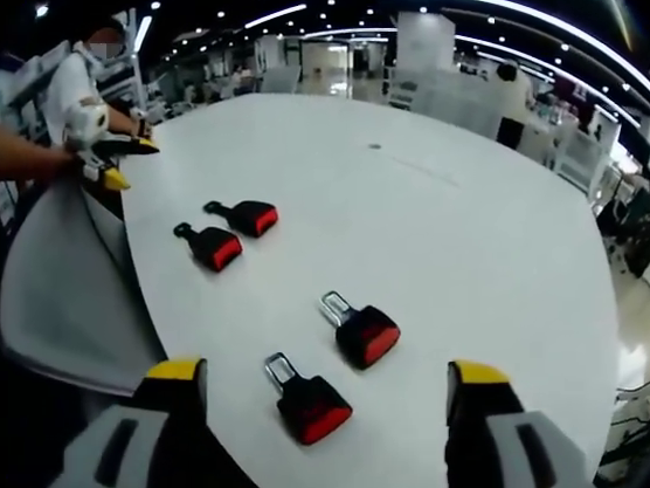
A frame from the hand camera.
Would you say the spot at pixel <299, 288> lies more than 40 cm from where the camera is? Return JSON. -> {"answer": false}
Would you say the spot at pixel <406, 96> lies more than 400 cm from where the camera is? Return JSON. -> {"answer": false}
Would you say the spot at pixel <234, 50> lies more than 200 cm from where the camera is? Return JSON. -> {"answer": true}
